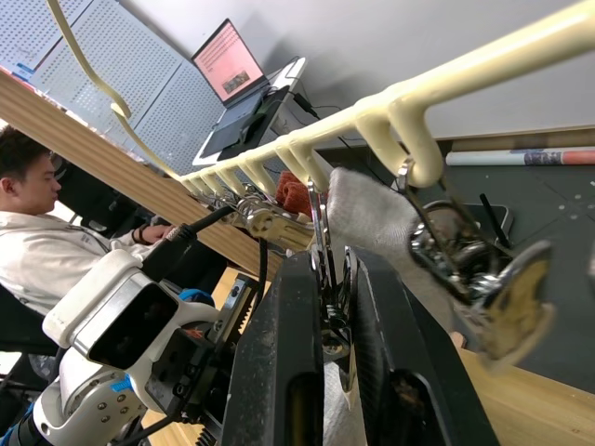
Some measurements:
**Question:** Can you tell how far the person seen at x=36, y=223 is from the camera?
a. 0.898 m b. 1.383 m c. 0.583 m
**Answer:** a

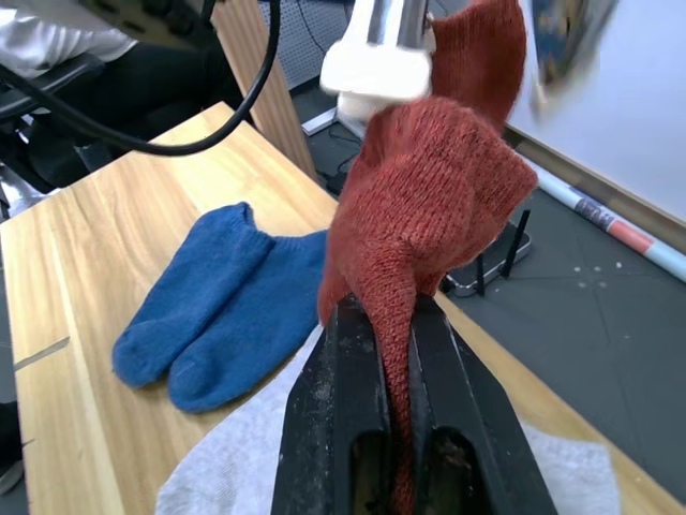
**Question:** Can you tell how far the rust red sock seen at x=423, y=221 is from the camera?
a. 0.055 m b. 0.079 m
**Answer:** b

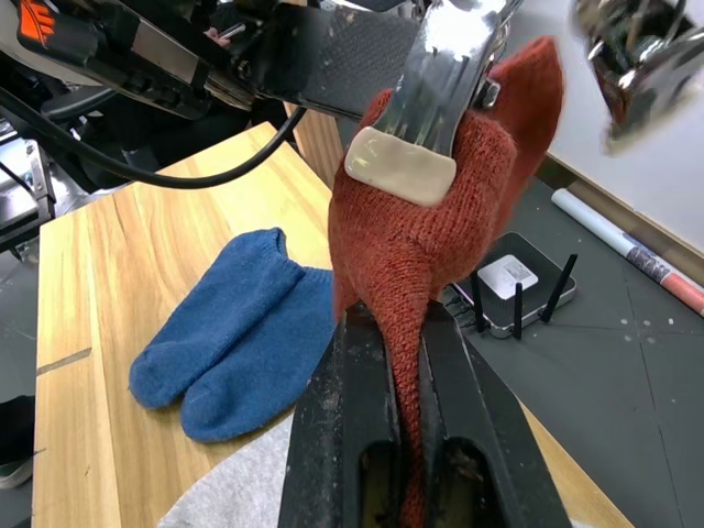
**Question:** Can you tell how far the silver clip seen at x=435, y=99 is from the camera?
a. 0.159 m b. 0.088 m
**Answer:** b

